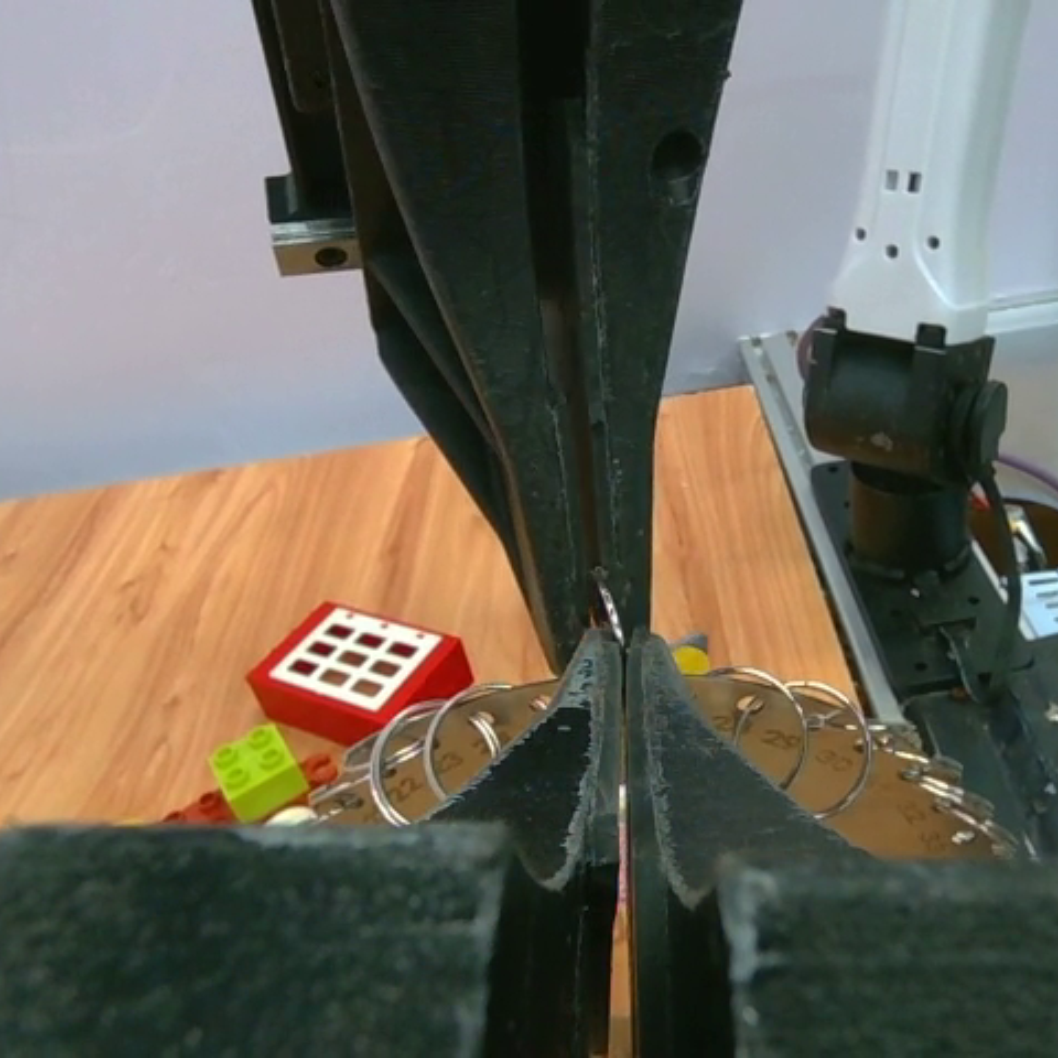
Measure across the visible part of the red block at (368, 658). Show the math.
Real size ≈ 9.4 cm
Edges: (264, 710), (426, 630)
Size in pixels = √((426 - 264)² + (710 - 630)²) = 181 px
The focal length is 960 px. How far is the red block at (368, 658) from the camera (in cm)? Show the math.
Distance from the camera = focal length · real size / size in pixels = 960 · 9.4 / 181 = 49.9 cm
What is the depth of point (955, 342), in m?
0.42
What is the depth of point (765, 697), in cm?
15.7
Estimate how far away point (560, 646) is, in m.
0.15
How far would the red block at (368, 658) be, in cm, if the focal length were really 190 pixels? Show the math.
Distance from the camera = focal length · real size / size in pixels = 190 · 9.4 / 181 = 9.9 cm
